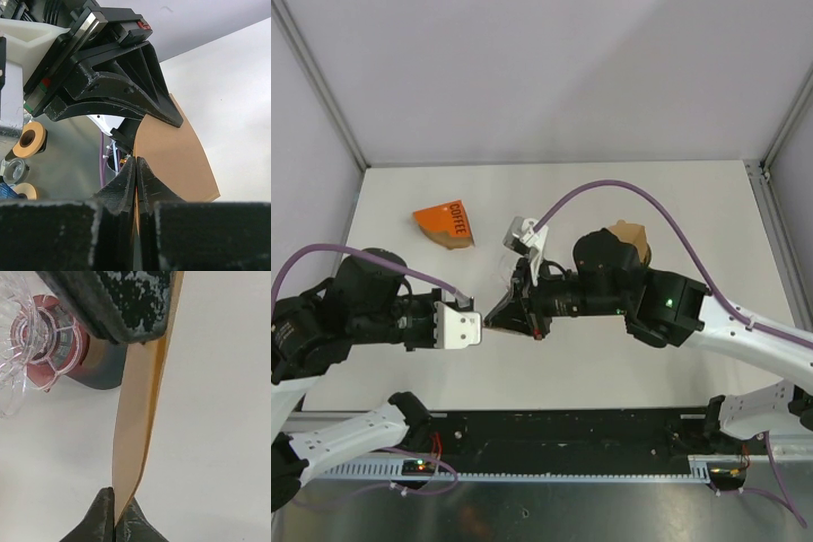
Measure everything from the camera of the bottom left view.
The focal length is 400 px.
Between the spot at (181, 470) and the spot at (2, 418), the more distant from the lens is the spot at (2, 418).
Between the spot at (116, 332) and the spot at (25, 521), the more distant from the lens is the spot at (25, 521).
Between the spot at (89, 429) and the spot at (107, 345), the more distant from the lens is the spot at (89, 429).
